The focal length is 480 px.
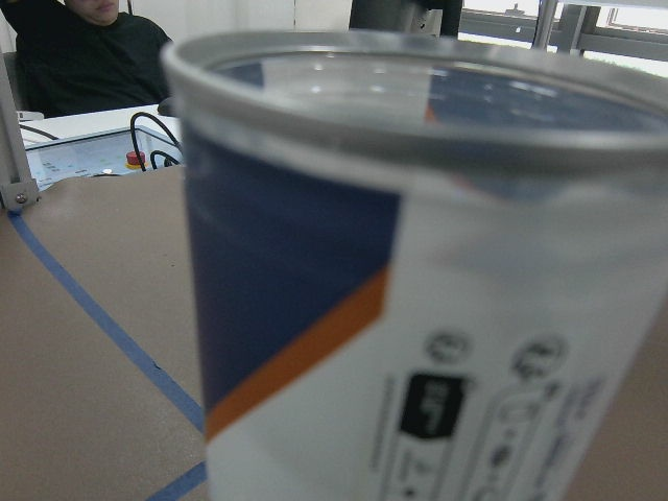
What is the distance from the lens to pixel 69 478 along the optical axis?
0.775ft

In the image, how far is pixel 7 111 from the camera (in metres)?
0.439

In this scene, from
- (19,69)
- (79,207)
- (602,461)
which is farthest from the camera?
(19,69)

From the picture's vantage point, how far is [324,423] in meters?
0.104

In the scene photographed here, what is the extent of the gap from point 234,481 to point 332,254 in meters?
0.078

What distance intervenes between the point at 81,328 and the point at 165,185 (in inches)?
10.12

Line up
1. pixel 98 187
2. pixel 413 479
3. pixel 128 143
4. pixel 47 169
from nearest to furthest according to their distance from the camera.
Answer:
pixel 413 479 < pixel 98 187 < pixel 47 169 < pixel 128 143

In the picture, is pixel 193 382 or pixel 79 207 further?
pixel 79 207

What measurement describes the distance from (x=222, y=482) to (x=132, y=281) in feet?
0.924

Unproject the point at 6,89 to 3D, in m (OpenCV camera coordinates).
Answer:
(-0.292, -0.146, 0.430)

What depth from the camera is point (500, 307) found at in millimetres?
100

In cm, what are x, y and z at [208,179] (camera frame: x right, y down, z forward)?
(-2.8, -1.6, 10.7)

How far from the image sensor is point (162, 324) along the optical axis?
344 mm

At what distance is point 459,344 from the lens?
3.86 inches

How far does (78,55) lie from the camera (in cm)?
133.3

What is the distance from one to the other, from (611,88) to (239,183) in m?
0.150

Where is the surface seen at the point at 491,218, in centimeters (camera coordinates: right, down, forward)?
(3.0, -0.6, 9.3)

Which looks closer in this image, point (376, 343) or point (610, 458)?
point (376, 343)

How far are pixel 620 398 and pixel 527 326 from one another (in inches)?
8.63

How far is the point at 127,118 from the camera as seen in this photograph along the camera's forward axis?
1.131 metres

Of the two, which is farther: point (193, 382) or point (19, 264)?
point (19, 264)

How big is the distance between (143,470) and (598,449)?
0.810 ft

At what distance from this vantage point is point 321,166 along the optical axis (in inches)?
3.66
